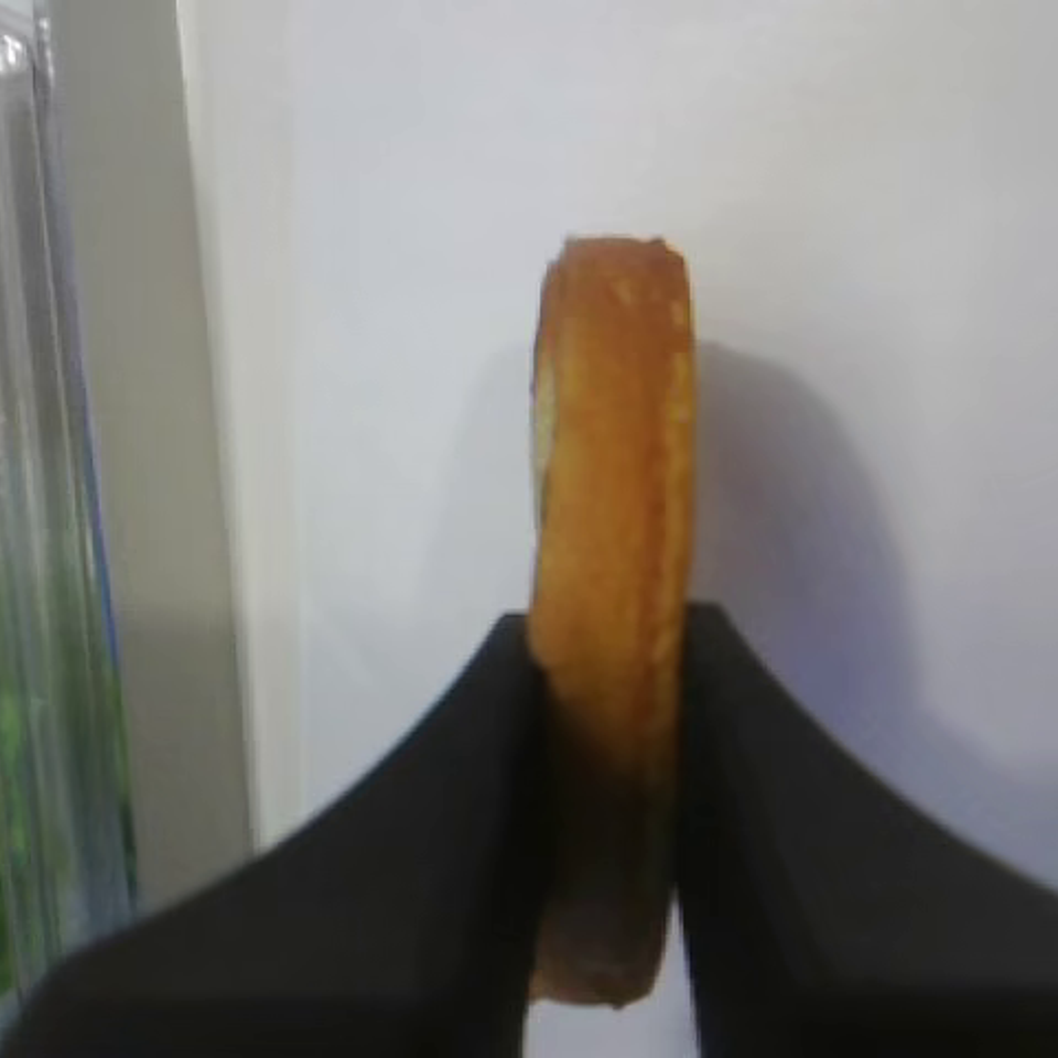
Question: What's the biggest dimension of the hamburger at (x=613, y=552)?
Options: 5.4 cm | 8.0 cm
Answer: 8.0 cm

Question: How much is the width of the hamburger at (x=613, y=552)?
Answer: 1.5 cm

